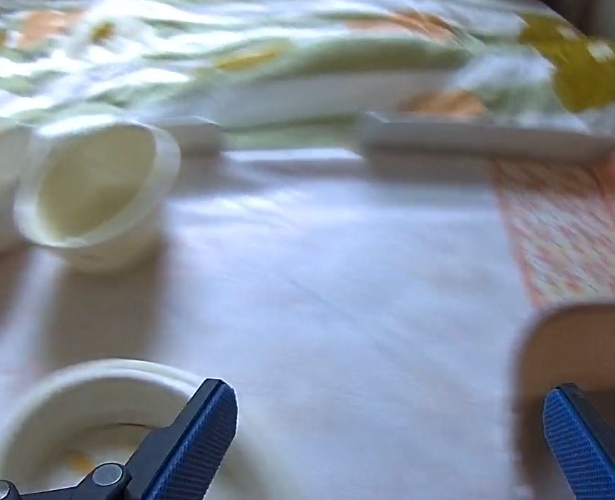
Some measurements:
What distance is the square bowl at pixel (x=612, y=360) from the camera at?
(A) 13.9 inches (B) 40.8 inches (C) 8.1 inches (D) 23.8 inches
C
How far does point (x=403, y=137) lie from the point of view of this shot?
(A) 9.3 inches (B) 13.1 inches
B
closest to cam between the flowered quilt at pixel (x=107, y=39) and the shallow white rectangular dish at pixel (x=491, y=135)?
(A) the shallow white rectangular dish (B) the flowered quilt
A
Give the depth of the orange patterned strip at pixel (x=598, y=231) relative to the camera.
(A) 7.0 inches (B) 11.7 inches
B
Estimate how far from the lens point (x=293, y=298) is.
(A) 2.9 inches (B) 5.6 inches (C) 10.9 inches
C
Estimate how far from the lens point (x=103, y=243) is.
(A) 9.7 inches (B) 14.3 inches
A
Compute the depth of point (x=376, y=4) in camera coordinates.
(A) 23.2 inches (B) 34.2 inches
B
